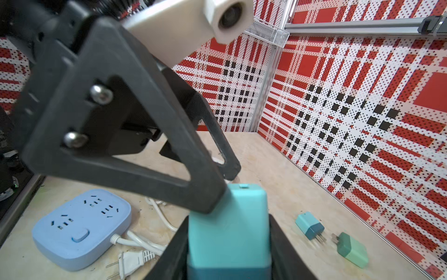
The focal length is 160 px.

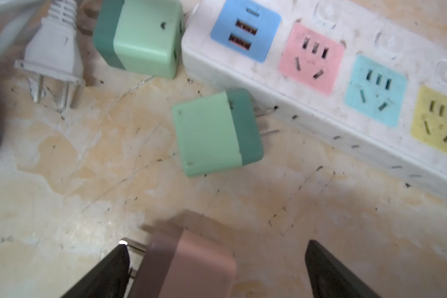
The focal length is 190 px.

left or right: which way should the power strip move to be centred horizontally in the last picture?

left

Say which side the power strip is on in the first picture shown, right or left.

left

